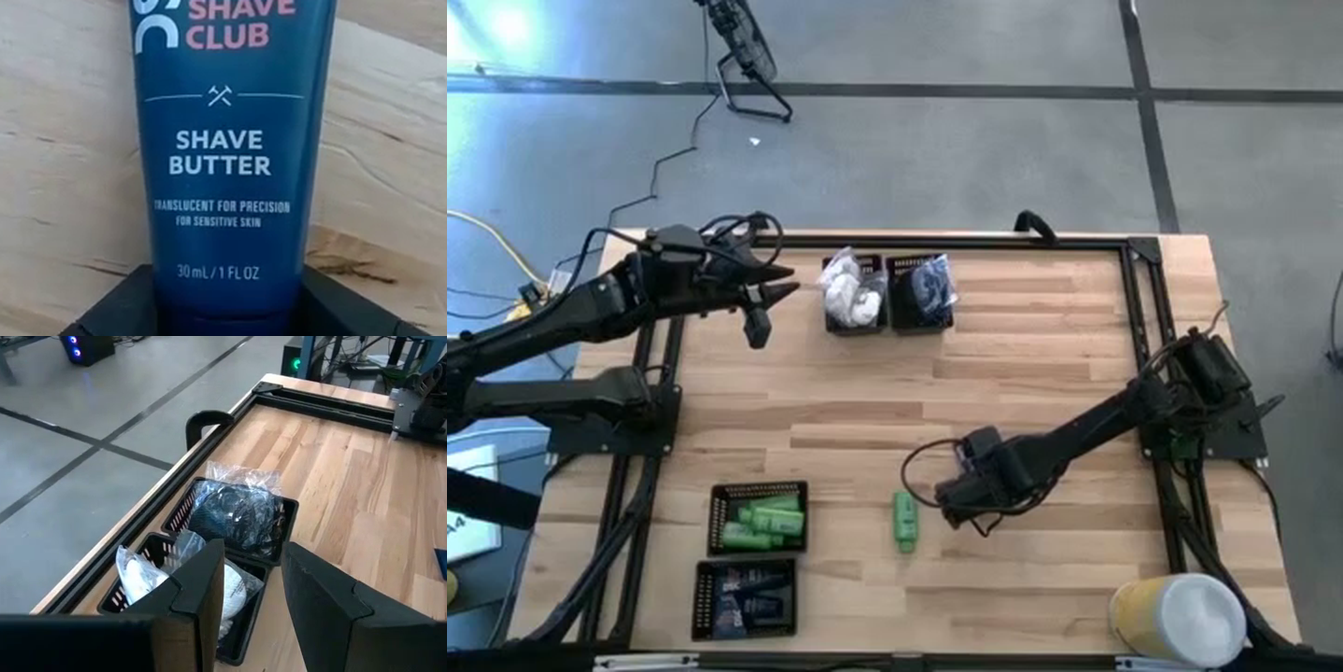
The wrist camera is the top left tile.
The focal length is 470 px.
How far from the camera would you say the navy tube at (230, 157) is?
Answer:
8.5 cm
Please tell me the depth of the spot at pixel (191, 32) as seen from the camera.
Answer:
8.4 cm
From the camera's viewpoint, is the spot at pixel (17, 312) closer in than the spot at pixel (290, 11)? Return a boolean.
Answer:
False
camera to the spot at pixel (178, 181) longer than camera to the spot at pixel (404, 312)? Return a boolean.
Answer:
False
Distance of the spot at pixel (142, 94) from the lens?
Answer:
9.0 cm
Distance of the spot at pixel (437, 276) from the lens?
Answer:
11.5 cm
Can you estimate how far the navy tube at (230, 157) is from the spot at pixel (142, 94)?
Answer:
2.1 cm
